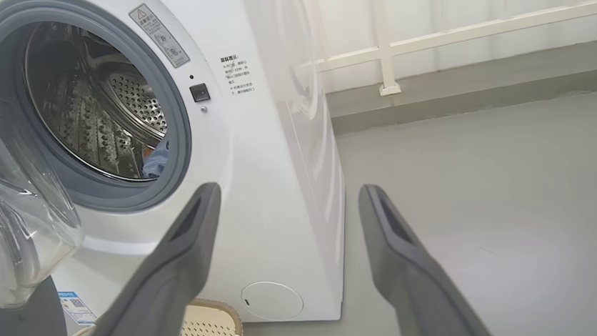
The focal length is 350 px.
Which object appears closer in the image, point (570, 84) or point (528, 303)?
point (528, 303)

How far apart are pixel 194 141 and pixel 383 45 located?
0.99m

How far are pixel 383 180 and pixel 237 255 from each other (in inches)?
22.30

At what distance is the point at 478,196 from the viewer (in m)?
0.85

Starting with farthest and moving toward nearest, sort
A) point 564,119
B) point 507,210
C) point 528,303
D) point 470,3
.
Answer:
1. point 470,3
2. point 564,119
3. point 507,210
4. point 528,303

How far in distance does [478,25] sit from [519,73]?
8.44 inches

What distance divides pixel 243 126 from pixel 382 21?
0.99m

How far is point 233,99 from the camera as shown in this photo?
0.43 m

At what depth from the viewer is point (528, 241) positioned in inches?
27.87

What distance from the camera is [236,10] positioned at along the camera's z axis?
37.1 cm

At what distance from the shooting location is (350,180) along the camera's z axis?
3.454 ft

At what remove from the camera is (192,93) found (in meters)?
0.45

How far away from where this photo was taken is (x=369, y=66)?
1.39m

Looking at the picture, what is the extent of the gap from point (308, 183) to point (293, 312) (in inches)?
10.33

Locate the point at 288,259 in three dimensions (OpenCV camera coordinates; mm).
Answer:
(-19, 145, 558)

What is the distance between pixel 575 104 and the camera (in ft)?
3.58

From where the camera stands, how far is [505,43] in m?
1.32

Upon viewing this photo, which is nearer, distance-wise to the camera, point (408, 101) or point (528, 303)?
point (528, 303)

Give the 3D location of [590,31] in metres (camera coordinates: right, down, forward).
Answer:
(1.044, -0.490, 1.269)

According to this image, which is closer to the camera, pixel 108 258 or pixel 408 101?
pixel 108 258

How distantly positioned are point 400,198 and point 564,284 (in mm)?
387

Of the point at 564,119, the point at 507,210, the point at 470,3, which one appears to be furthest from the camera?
the point at 470,3

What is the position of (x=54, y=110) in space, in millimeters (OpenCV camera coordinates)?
(-474, -112, 646)
